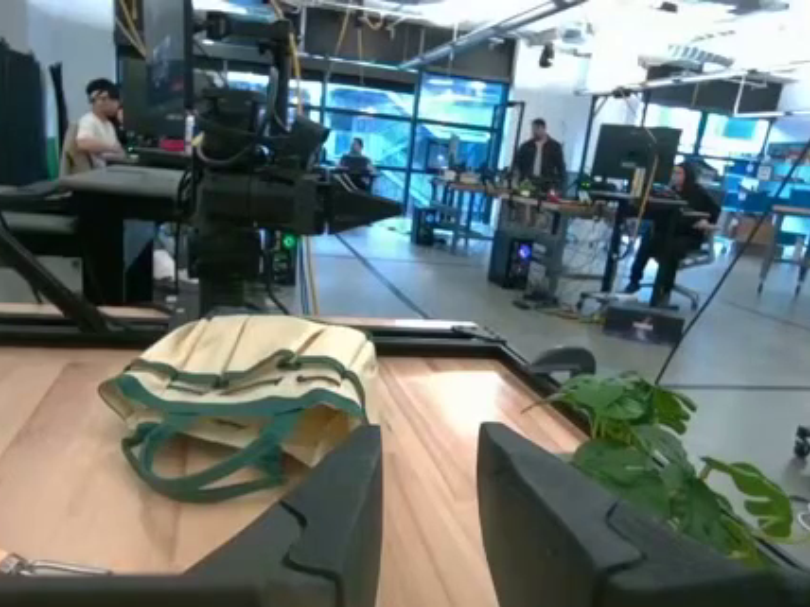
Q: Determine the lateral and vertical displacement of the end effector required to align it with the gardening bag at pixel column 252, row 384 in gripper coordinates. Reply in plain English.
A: You'd move 9.8 cm left and 12.7 cm down.
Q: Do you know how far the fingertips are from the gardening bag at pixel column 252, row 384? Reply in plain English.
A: My estimate: 34.5 cm.
